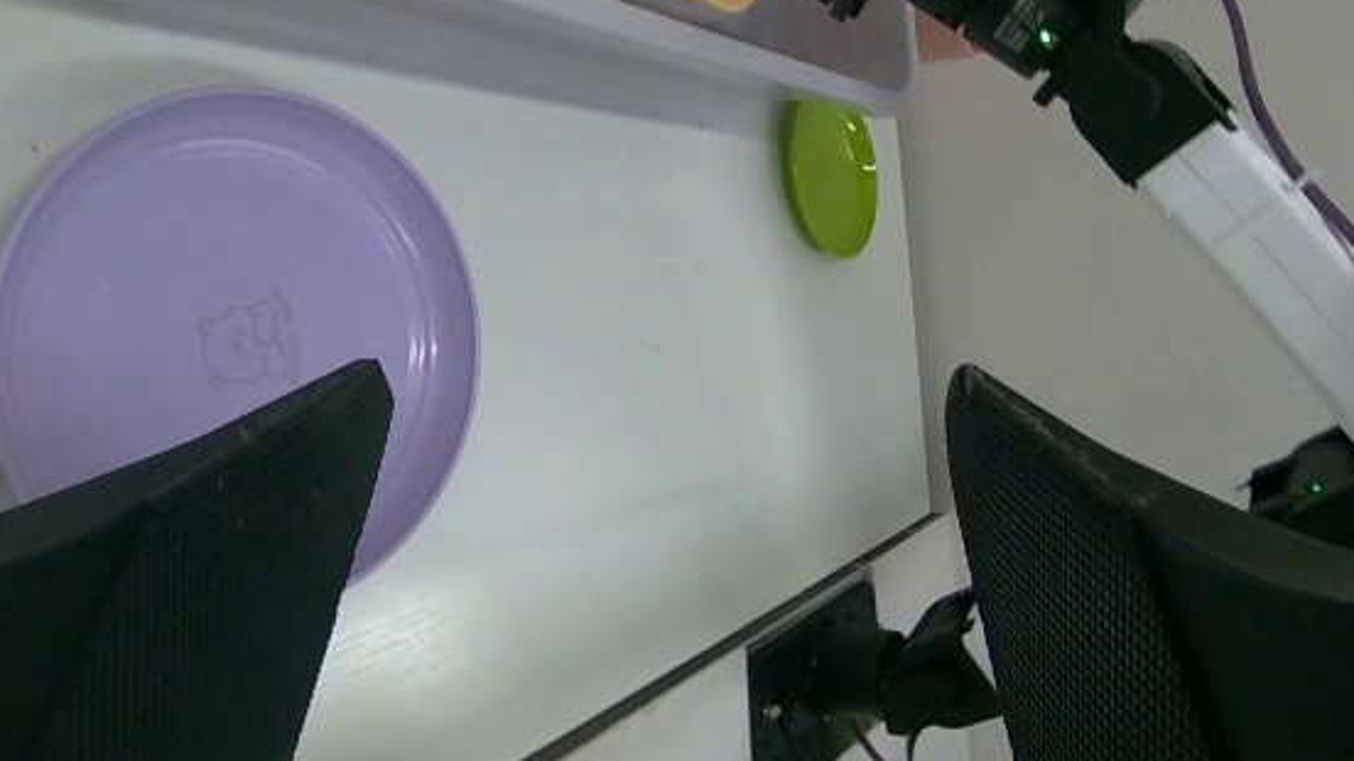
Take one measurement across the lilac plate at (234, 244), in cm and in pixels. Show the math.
Physical span ≈ 19.7 cm
Edge pixels: (1, 262), (477, 370)
Apparent span = √((477 − 1)² + (370 − 262)²) = 488 px
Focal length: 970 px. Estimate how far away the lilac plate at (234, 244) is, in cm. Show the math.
Depth = focal length × physical span ÷ apparent span = 970 × 19.7 ÷ 488 = 39.2 cm
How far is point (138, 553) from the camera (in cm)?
8.3
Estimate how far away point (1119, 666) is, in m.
0.084
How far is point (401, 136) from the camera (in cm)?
44.9
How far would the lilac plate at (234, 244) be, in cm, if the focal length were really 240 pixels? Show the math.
Depth = focal length × physical span ÷ apparent span = 240 × 19.7 ÷ 488 = 9.7 cm
